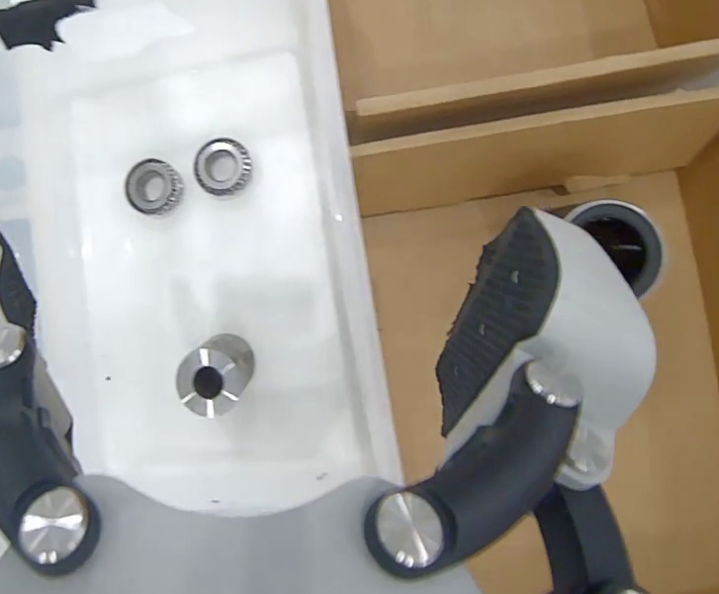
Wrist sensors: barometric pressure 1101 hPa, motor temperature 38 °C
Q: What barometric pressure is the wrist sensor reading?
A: 1101 hPa
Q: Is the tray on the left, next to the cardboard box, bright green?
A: No, the tray on the left is white.
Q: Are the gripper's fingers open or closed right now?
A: Open
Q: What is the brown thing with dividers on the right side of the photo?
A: A cardboard box
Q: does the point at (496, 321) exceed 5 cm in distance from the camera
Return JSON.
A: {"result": true}
